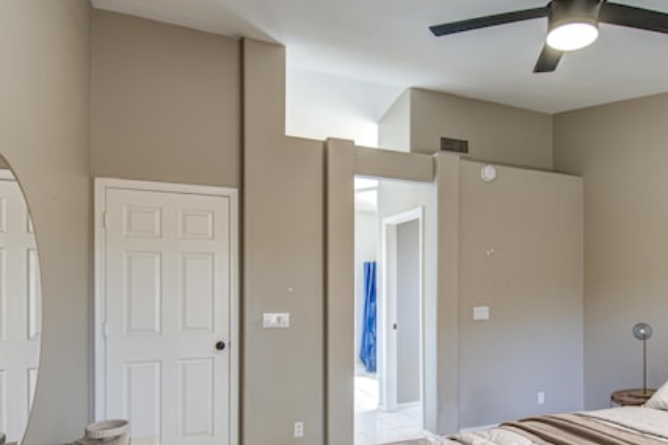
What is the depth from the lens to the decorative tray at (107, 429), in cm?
214.6
